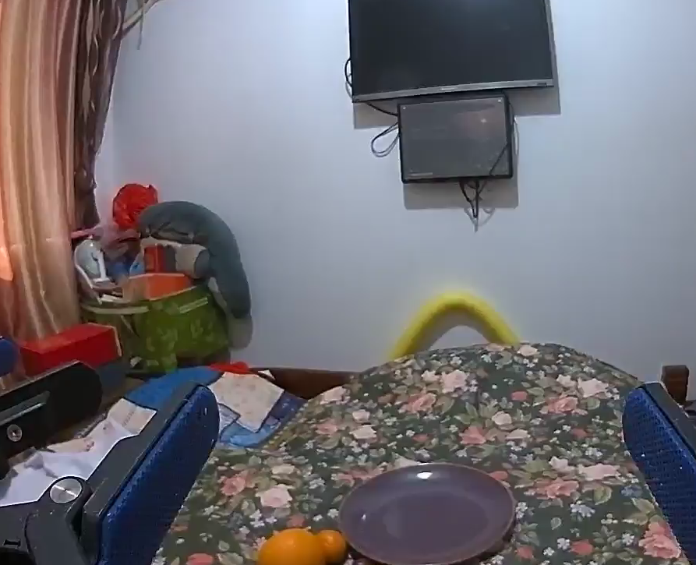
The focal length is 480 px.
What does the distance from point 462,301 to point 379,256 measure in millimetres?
357

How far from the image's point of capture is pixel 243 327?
210.5 centimetres

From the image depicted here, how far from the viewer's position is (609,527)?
421 mm

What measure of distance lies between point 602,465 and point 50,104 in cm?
228.6

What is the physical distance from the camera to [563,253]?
1575 millimetres

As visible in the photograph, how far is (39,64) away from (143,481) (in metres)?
2.27

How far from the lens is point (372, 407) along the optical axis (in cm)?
88.4

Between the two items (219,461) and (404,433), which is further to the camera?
(404,433)

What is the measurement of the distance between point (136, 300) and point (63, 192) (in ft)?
2.21

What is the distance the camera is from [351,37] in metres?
1.61

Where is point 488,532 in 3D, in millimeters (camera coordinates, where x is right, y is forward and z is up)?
(137, 443, -265)

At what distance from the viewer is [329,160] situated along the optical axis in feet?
5.96

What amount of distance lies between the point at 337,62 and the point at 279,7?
15.41 inches

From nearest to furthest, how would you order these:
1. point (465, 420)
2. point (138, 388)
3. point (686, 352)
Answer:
point (465, 420) < point (138, 388) < point (686, 352)

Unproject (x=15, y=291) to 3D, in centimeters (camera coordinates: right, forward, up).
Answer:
(-136.4, 162.7, -5.6)

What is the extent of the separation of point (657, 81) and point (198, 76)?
6.189ft

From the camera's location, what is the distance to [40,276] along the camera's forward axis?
1.68 meters

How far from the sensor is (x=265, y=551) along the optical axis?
0.40 m

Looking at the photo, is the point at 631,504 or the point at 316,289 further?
the point at 316,289

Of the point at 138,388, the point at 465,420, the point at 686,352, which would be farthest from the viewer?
the point at 686,352

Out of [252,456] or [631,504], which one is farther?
[252,456]

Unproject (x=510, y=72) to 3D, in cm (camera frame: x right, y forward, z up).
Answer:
(53.3, 144.5, 70.8)

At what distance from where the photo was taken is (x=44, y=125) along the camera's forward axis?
1711 millimetres
